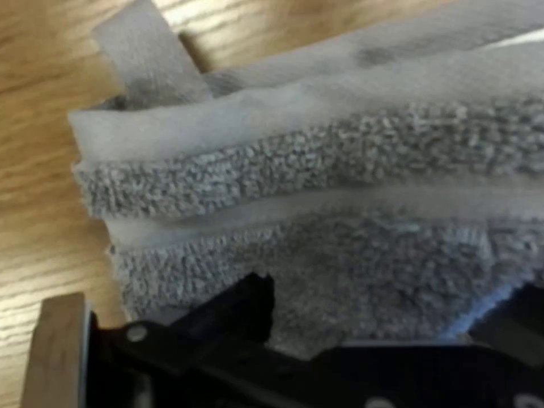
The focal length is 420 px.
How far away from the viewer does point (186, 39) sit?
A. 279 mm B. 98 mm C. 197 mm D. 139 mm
D

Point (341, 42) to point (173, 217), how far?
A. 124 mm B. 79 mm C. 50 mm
B

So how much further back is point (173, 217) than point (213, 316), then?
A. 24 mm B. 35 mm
B

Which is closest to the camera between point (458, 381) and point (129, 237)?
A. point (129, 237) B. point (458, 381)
B

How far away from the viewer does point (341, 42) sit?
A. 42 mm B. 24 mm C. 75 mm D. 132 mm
D

